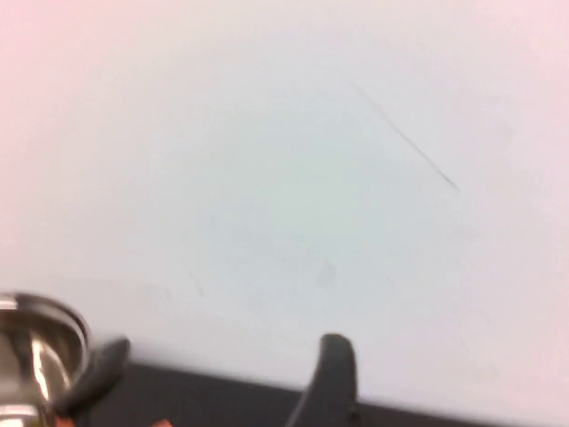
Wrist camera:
Prompt: Need depth of the spot at pixel (15, 143) from the camera. Use millimeters.
Response: approx. 536mm

Prompt: Quick one: depth of the spot at pixel (212, 55), in millimeters?
Response: approx. 452mm

Prompt: Would you say the spot at pixel (170, 42) lies more than 300mm from where the camera is? Yes or no?
Response: yes

Prompt: Depth to the spot at pixel (291, 370), please. Use millimeters.
Response: approx. 527mm

Prompt: Find the distance between the spot at pixel (29, 98) and the camera. Use millimeters.
Response: approx. 513mm

Prompt: Give me the depth of the spot at pixel (382, 200). Use millimeters.
Response: approx. 454mm

